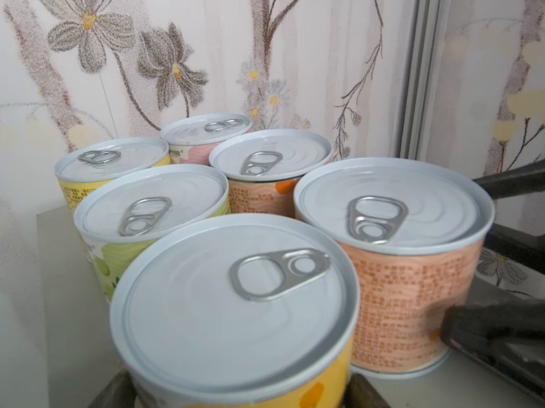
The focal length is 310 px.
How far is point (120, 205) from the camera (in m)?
0.152
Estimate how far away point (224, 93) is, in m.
0.463
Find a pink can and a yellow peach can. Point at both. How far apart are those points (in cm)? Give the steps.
Pink can: at (197, 134), depth: about 24.5 cm
Yellow peach can: at (234, 321), depth: about 8.5 cm
Difference in the image plane: about 8.9 cm
Depth difference = 24.5 - 8.5 = 16.0 cm
Straight-line distance = sqrt(difference in the image plane^2 + depth difference^2) = sqrt(8.9^2 + 16.0^2) = 18.3 cm
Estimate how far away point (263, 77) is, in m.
0.490
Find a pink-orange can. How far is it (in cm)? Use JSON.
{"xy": [407, 215], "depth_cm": 12.0}
